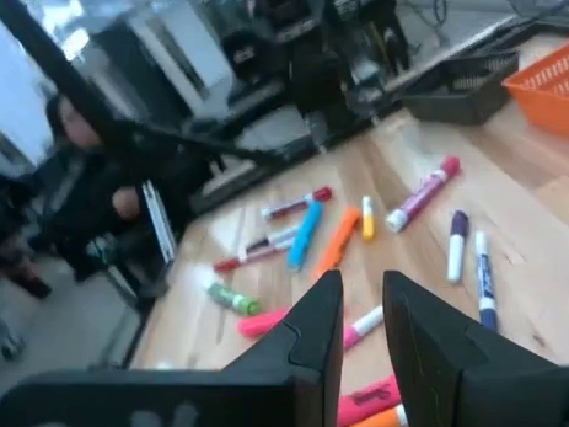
Give me the depth of point (x=191, y=28). Answer in a sentence.
Point (x=191, y=28) sits about 479.3 cm away.

Who's closer to the camera, point (x=415, y=11) or point (x=334, y=180)? Answer in a sentence.
The nearer one is point (x=334, y=180).

Which object lies further away from the lens, point (x=313, y=12) or point (x=427, y=37)? Answer in a sentence.
Point (x=427, y=37) is deeper.

Who's farther from the camera here, point (x=166, y=302) or point (x=547, y=348)? Answer in a sentence.
Point (x=166, y=302) is further.

Can you measure point (x=166, y=302) to point (x=547, y=348)? Tell me briefly.
About 49.5 cm, straight-line.

How far would I have to move to get from point (x=191, y=28) to point (x=415, y=11) in a straight line? Answer in a sentence.
I get 264.6 cm.

Could you tell me how far apart point (x=334, y=180) and point (x=313, y=12) really are? Tell me briefly.
Roughly 23.2 cm in a straight line.

